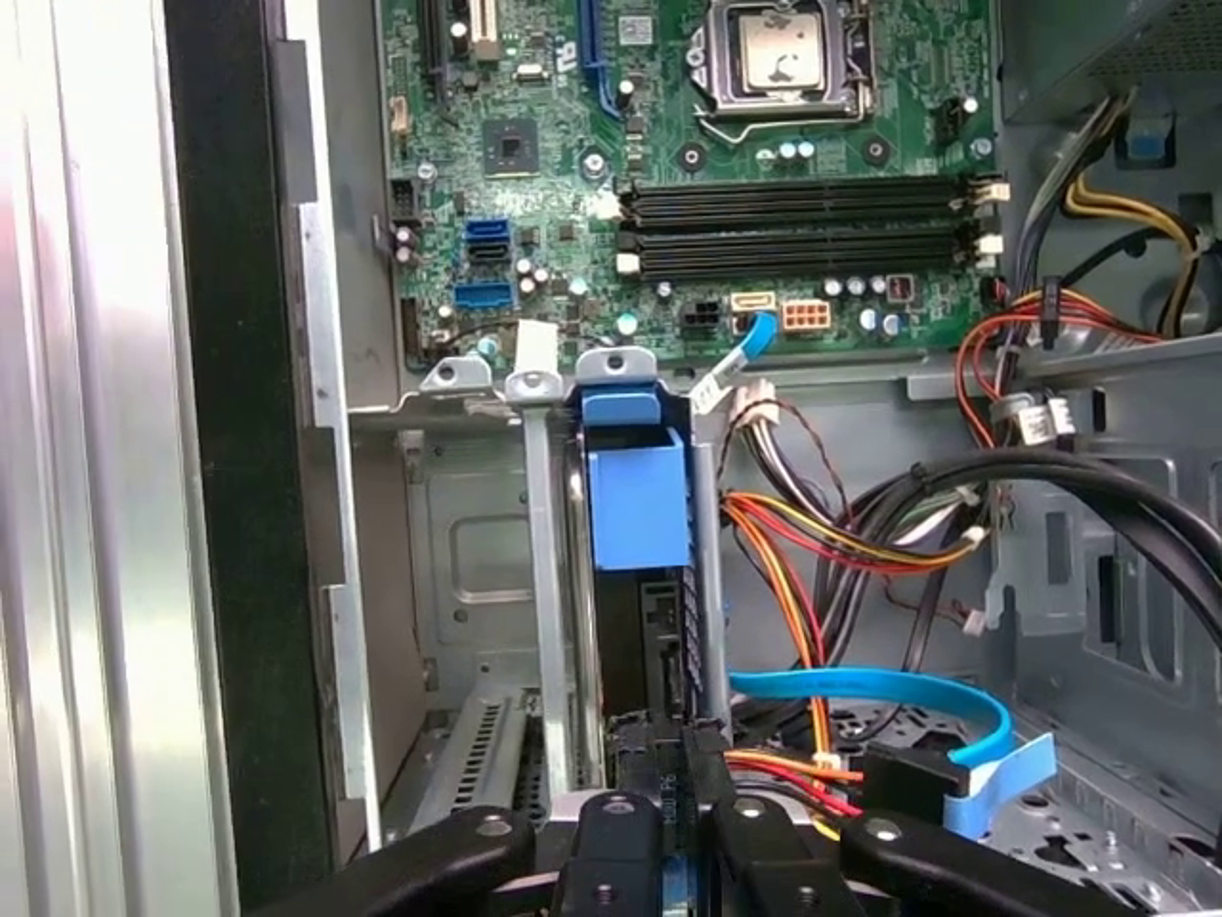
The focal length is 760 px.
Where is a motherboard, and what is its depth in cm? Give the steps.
Location: (652, 172)
Edge pixels: (392, 184), (1003, 184)
Span in pixels = 1003 - 392 = 611 px
Actual span ≈ 23.9 cm
Depth = focal length × actual span / span in pixels = 760 × 23.9 / 611 = 29.7 cm
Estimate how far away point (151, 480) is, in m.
0.318
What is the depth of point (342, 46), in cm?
25.7
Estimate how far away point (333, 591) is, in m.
0.153
